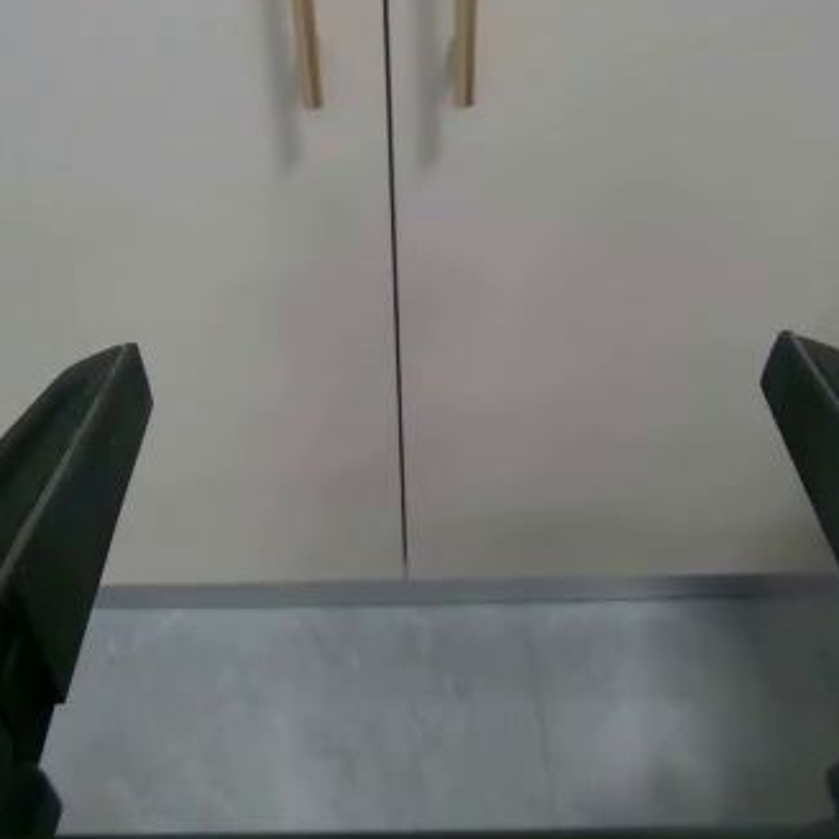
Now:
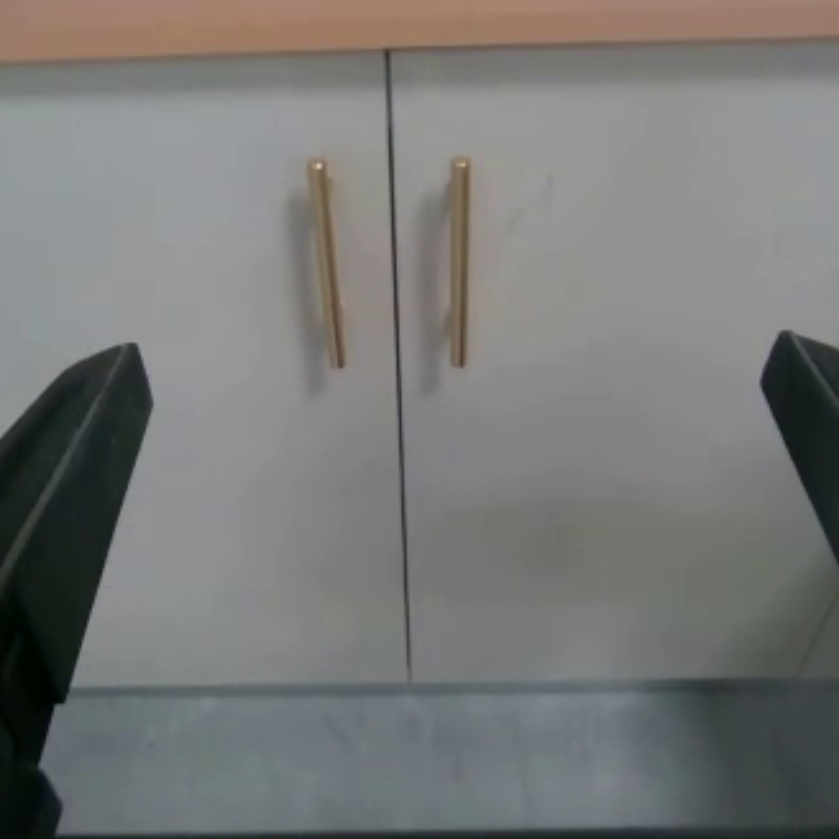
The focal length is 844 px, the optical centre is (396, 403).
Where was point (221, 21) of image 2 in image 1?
out of view
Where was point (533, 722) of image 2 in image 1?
[546, 636]
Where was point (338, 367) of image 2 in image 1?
[315, 108]
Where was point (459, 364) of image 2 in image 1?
[466, 105]
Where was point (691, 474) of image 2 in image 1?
[743, 285]
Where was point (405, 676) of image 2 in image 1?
[400, 573]
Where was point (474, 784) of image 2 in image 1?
[480, 702]
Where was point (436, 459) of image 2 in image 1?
[436, 258]
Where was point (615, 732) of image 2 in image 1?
[639, 646]
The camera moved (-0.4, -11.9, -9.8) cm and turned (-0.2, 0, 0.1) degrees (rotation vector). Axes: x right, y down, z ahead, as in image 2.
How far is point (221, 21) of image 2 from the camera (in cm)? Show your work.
Same point in image 1: out of view, so can't triangulate
Depth by eye ≈ 37.3 cm
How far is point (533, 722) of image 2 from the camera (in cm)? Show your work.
Same point in image 1: (546, 636)
Lens distortion: small
Corrected for the turn = (546, 636) rotated by (0.2, 0, -0.1) degrees = (546, 633)
Shift in y = 633 - 722 = -89 px
Pixels from centre = 633 - 403 = 230 px
Depth = (focal length · move down - pixels from centre · move ahead) / shift = (844 · (-11.9) - 230 · (-9.8)) / (-89) = (-10043.6 - (-2254)) / (-89) = -7789.6 / (-89) = 87.5 cm
